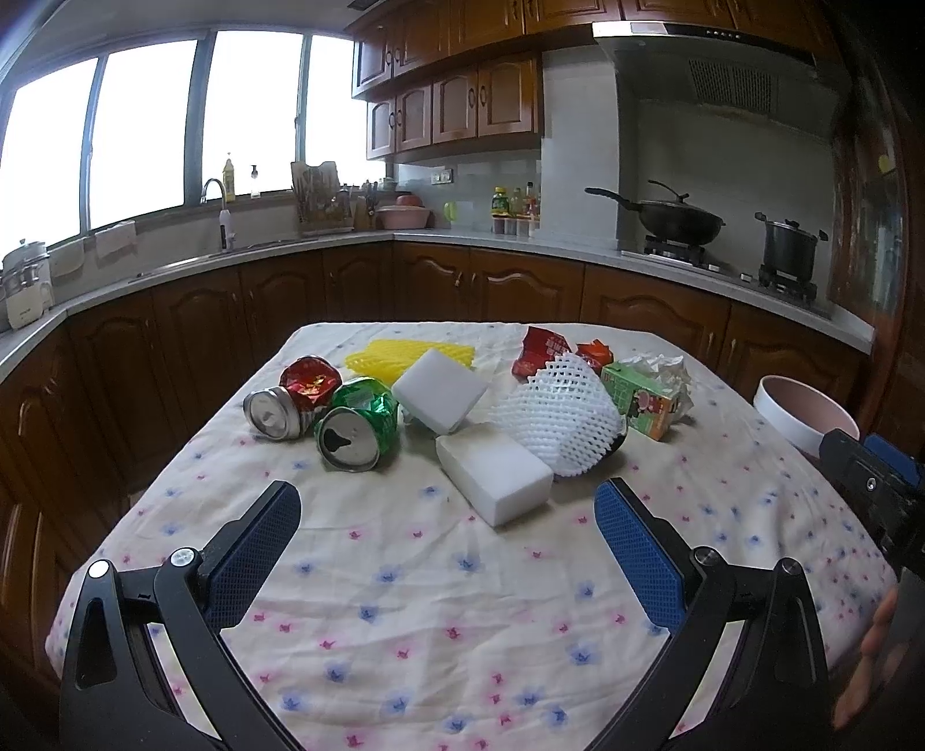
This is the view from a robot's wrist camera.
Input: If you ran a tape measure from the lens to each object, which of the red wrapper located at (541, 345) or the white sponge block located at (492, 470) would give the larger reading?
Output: the red wrapper
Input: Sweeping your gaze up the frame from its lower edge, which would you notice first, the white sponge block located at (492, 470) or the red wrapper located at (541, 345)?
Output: the white sponge block
